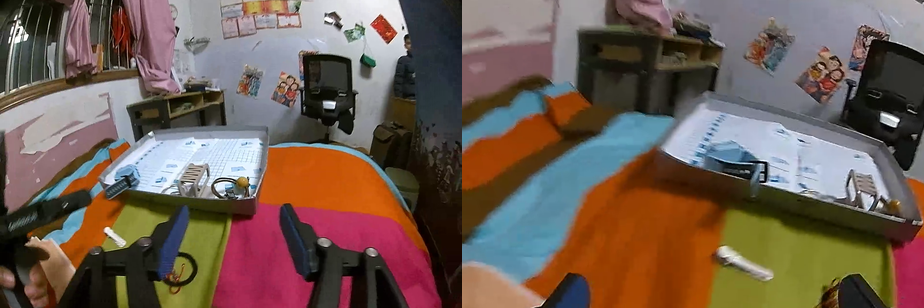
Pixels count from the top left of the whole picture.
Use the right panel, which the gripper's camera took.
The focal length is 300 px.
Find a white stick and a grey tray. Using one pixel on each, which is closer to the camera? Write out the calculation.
White stick: pixel (743, 264), depth ≈ 27.8 cm
Grey tray: pixel (769, 195), depth ≈ 32.4 cm
Compare the depths: 27.8 < 32.4
Closer to the camera: white stick
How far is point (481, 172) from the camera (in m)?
0.491
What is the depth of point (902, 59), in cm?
127.6
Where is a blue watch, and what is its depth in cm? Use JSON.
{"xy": [732, 156], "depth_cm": 33.5}
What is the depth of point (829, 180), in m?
0.401
